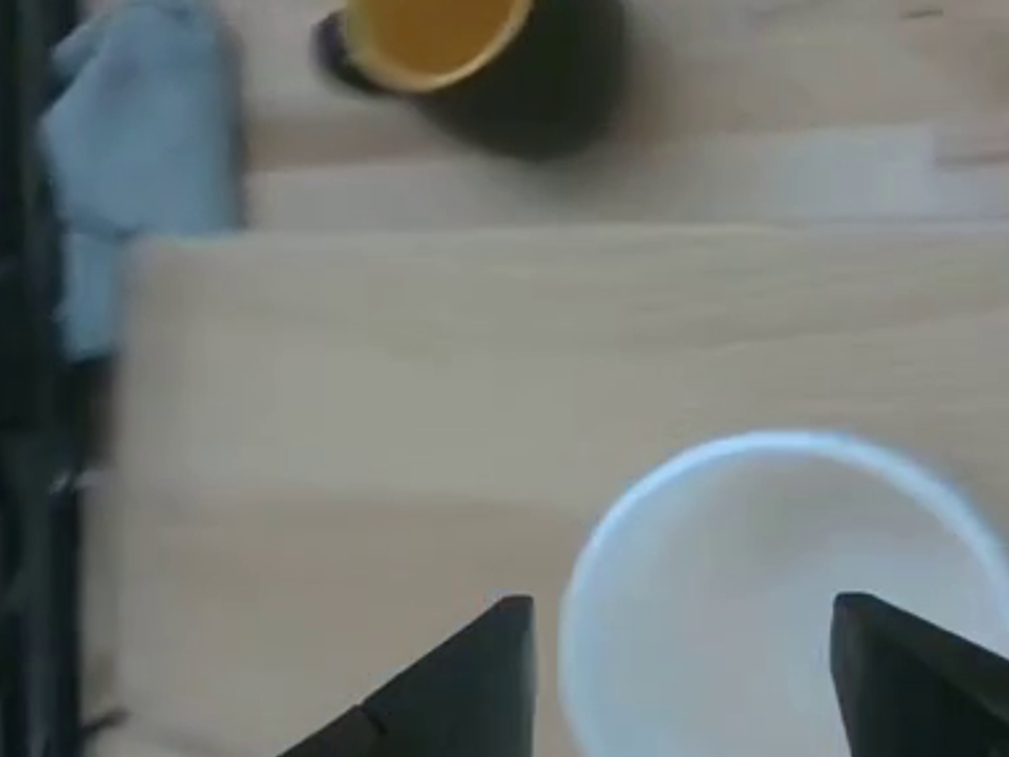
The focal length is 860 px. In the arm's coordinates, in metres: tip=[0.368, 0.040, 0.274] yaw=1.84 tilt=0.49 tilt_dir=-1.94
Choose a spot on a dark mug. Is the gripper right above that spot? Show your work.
Dark mug: pixel (503, 67)
Going straight down, the gripper lands at: (841, 509)
Error right in the image ≈ -0.136 m
Error up in the image ≈ 0.159 m
Image right, in the arm's axes = (cos(yaw), sin(yaw)) = (cos(1.84), sin(1.84)) = (-0.266, 0.964)
Image up, in the arm's axes = (-sin(yaw), cos(yaw)) = (-0.964, -0.266)
Move = error right × image right + error up × image up = -0.136 × (-0.266, 0.964) + 0.159 × (-0.964, -0.266) = (-0.117, -0.173) m
Goal = tip + move = (0.368, 0.040) + (-0.117, -0.173) = (0.251, -0.133) m
Length of the move = √((-0.117)² + (-0.173)²) = 0.209 m
Lined up (within 0.02 m)? 0.209 ≥ 0.02, so no
